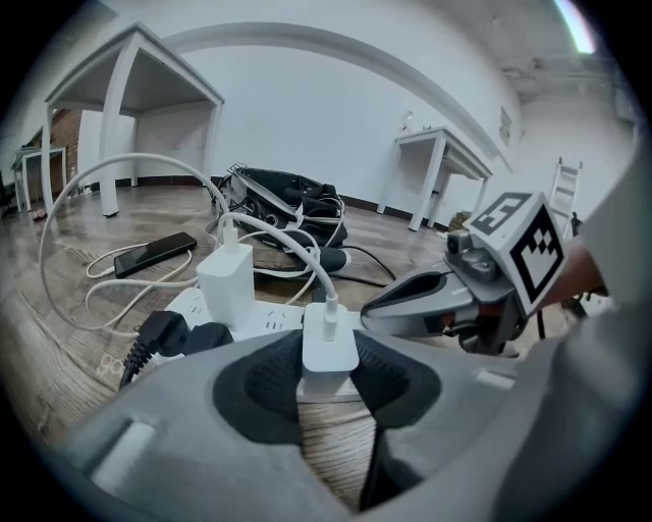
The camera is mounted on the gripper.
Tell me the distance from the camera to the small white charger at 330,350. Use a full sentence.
The small white charger at 330,350 is at a depth of 0.085 meters.
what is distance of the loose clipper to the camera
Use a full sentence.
This photo doesn't show any loose clipper.
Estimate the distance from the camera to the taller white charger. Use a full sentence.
The camera is separated from the taller white charger by 0.098 meters.
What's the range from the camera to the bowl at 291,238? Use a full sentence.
I can't see the bowl here.
